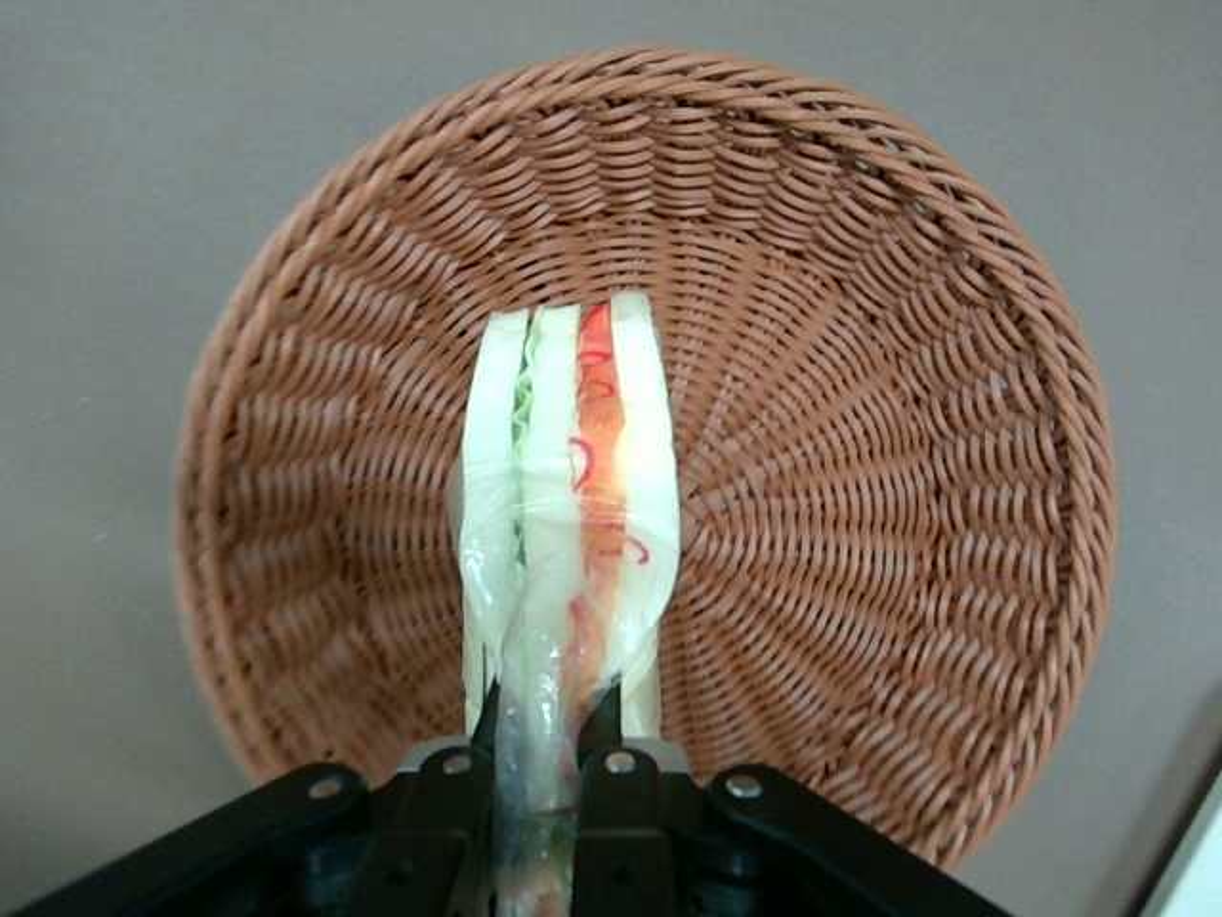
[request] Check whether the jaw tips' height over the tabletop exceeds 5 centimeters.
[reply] yes
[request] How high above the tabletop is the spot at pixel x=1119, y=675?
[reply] 0.0 centimeters
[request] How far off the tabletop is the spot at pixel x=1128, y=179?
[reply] 0.0 centimeters
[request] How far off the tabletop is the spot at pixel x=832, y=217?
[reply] 3.3 centimeters
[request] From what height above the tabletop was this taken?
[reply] 28.1 centimeters
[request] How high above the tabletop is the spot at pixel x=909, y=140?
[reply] 5.9 centimeters
